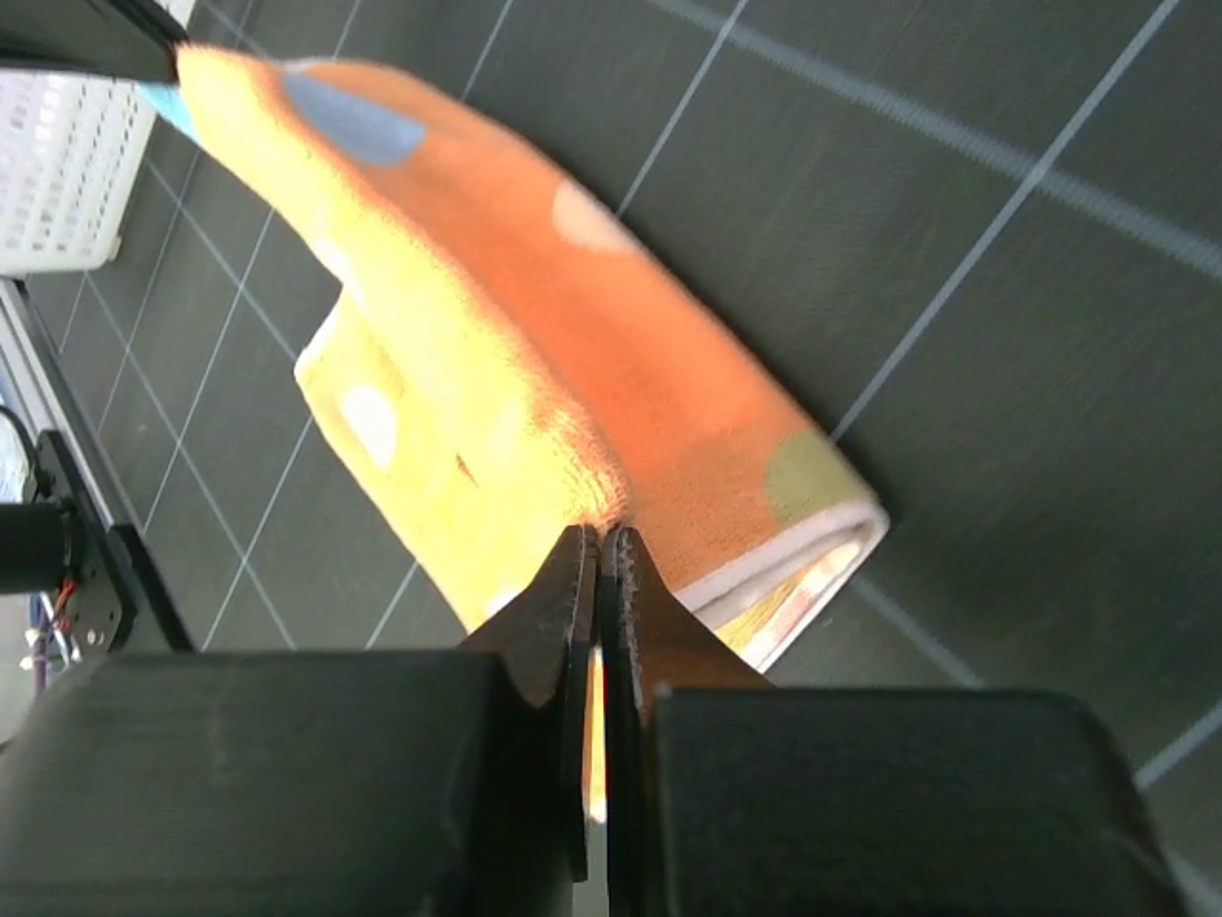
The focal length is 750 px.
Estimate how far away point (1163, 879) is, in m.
0.029
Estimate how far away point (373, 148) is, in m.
0.221
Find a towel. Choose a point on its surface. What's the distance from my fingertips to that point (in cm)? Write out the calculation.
Where the fingertips would meet: pixel (599, 548), depth ≈ 14.9 cm
Towel: pixel (516, 381), depth ≈ 16.0 cm
Forward = object depth − fingertip depth = 16.0 − 14.9 = 1.1 cm
Right of the fingertips ≈ -1.8 cm
Down from the fingertips ≈ -3.4 cm
Distance = √(forward² + right² + down²) = √(1.1² + (-1.8)² + (-3.4)²) = 4.0 cm
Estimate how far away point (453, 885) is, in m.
0.033
